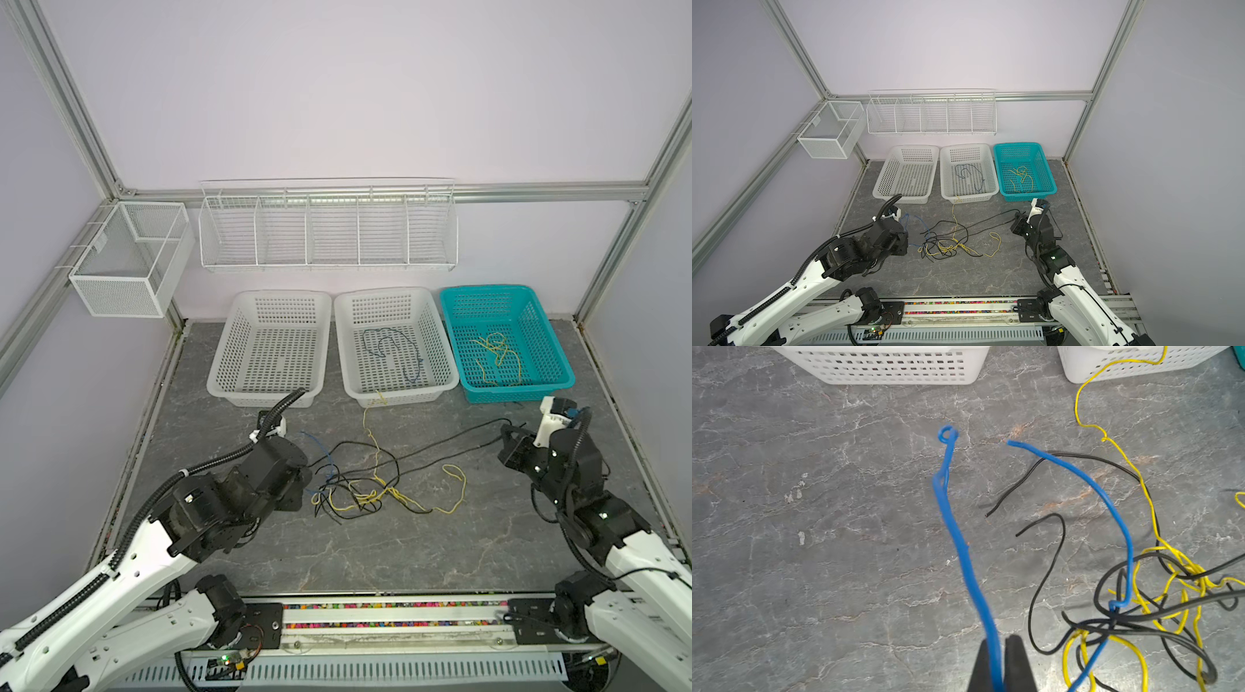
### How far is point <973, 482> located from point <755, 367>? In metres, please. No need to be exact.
0.31 meters

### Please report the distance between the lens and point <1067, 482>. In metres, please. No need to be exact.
0.31 meters

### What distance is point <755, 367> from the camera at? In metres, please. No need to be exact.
0.35 meters

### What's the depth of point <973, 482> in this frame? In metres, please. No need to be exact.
0.31 meters

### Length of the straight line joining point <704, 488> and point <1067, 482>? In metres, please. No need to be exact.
0.41 meters

